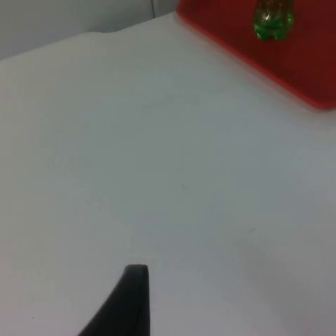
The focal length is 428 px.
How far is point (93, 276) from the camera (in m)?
0.437
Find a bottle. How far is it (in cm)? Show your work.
Position in the image: (272, 19)
Edges: (252, 20), (293, 20)
Size in the image = 293 - 252 = 41 px
Actual size: about 6.1 cm
Depth = focal length * actual size / size in the image = 428 * 6.1 / 41 = 63.7 cm
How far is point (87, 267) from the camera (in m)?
0.444
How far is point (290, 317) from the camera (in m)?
0.393
